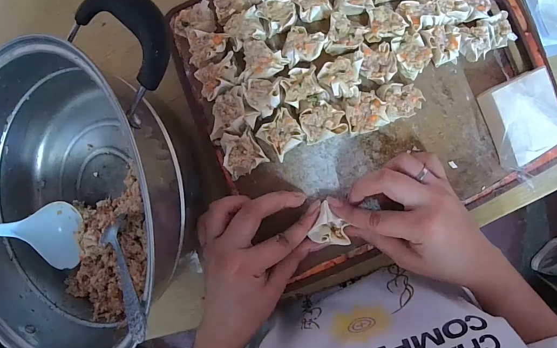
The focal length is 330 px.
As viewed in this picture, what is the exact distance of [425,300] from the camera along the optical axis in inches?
9.68

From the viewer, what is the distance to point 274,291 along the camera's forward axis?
0.891 feet

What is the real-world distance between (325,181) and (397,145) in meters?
0.073

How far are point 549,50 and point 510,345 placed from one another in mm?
333

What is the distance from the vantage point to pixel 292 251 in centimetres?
27.3

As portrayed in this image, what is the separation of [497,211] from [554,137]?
0.337ft

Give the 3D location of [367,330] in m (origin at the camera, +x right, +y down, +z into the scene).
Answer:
(0.068, 0.125, 0.236)

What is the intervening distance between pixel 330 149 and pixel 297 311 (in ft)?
0.553

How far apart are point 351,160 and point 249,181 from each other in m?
0.093

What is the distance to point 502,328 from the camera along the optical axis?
7.74 inches

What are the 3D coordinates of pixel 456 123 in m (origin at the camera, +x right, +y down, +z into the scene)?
(0.167, -0.051, 0.280)

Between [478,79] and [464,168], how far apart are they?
0.305ft

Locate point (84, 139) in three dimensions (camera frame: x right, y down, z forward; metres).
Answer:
(-0.218, -0.040, 0.323)

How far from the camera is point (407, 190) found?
0.231 m

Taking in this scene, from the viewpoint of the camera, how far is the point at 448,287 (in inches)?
10.26

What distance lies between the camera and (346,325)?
0.821ft

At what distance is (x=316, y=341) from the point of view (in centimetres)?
23.9

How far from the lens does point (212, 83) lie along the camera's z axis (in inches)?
10.85
